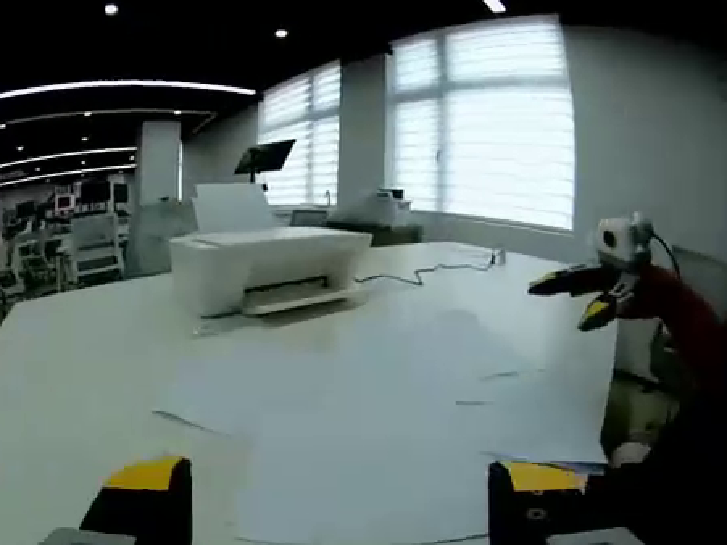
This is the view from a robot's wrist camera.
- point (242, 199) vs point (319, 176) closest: Point (242, 199).
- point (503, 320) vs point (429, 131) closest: Point (503, 320).
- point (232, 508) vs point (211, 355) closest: Point (232, 508).
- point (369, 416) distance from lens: 0.339 metres.
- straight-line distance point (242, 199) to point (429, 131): 2.342 metres.
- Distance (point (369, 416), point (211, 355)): 0.259 metres.
